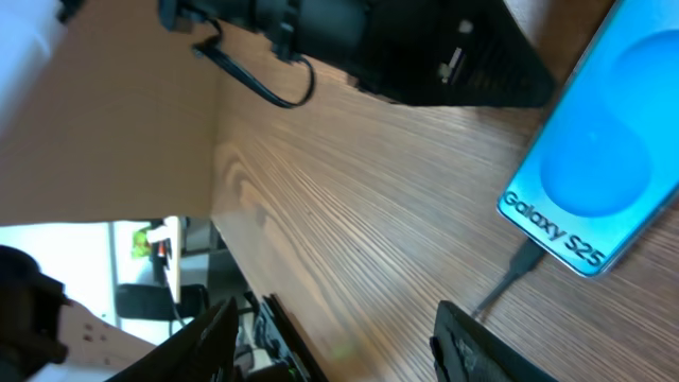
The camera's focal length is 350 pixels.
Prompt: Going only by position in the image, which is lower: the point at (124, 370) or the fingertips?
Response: The point at (124, 370).

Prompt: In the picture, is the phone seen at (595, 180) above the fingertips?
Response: Yes.

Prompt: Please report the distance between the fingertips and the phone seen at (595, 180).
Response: 16.5 cm.

